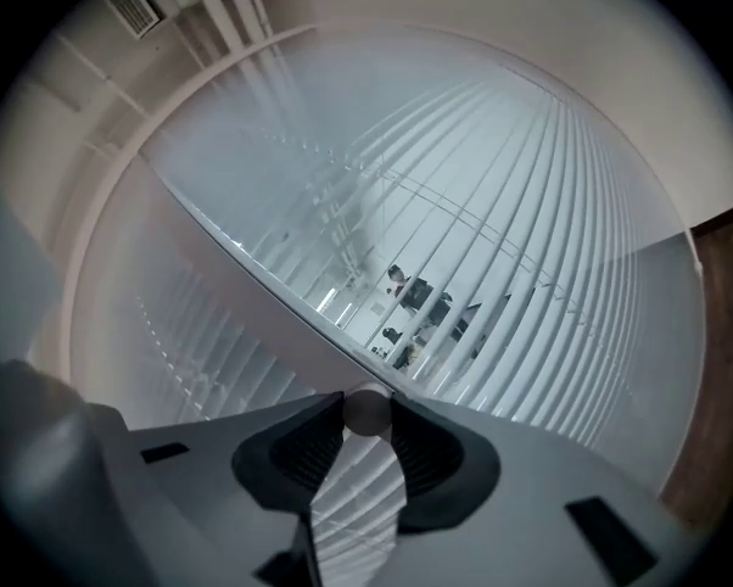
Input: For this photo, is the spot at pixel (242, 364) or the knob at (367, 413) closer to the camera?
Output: the knob at (367, 413)
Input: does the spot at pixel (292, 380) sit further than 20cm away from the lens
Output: no
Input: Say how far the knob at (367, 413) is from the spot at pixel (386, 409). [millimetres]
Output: 12mm
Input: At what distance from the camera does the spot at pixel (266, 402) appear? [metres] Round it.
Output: 0.15m
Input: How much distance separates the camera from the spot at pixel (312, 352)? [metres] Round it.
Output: 0.12m
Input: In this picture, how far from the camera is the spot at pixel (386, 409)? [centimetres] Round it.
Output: 10cm
